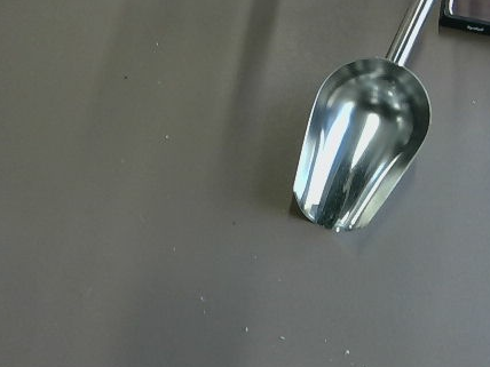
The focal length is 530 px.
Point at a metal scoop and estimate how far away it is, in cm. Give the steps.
Pixel: (371, 111)
Edge pixels: (330, 75), (428, 124)
Span in the image = sqrt((428 - 330)^2 + (124 - 75)^2) = 110 px
True span: about 9.2 cm
Depth = focal length * true span / span in the image = 530 * 9.2 / 110 = 44.3 cm
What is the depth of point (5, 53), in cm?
49.3
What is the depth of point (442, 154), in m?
0.471
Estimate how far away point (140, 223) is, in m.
0.444
